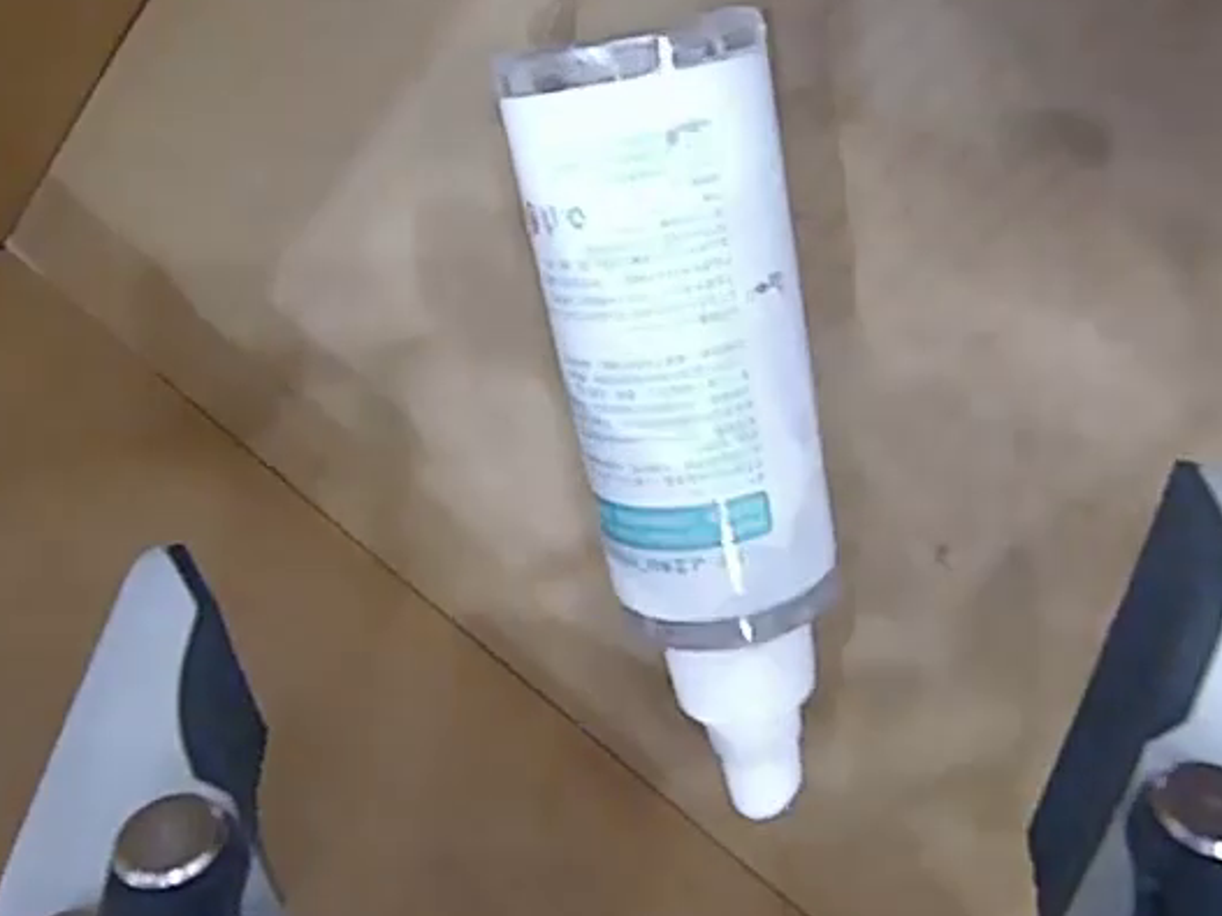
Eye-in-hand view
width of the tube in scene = 4cm
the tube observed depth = 16cm
